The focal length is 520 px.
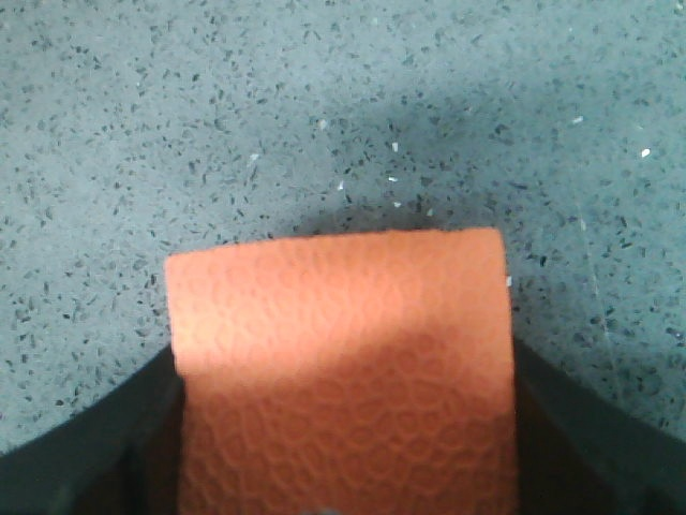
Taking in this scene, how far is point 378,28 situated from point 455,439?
0.412ft

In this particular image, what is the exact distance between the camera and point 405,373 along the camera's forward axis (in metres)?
0.088

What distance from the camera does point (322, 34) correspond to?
0.544 feet

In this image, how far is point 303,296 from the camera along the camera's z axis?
9.0 cm

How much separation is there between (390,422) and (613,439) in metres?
0.033

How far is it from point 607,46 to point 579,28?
1.0 cm

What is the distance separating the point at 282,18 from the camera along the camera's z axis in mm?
167

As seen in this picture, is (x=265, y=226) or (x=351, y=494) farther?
(x=265, y=226)

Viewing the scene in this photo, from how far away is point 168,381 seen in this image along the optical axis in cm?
8.8

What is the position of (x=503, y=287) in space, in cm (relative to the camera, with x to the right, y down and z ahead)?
(2.7, 0.9, 9.1)

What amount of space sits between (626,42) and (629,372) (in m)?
0.098

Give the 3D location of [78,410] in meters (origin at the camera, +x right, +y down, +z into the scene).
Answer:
(-0.074, 0.049, 0.148)

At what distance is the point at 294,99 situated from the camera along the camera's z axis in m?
0.162

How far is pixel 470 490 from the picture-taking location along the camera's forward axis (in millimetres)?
87

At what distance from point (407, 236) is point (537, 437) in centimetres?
3.7

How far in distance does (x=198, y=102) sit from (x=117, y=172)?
0.106 ft

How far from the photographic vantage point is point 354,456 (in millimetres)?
86

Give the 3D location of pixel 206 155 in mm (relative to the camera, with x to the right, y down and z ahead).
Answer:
(-42, -24, 160)

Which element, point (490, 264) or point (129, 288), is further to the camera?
point (129, 288)

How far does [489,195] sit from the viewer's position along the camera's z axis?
0.507ft
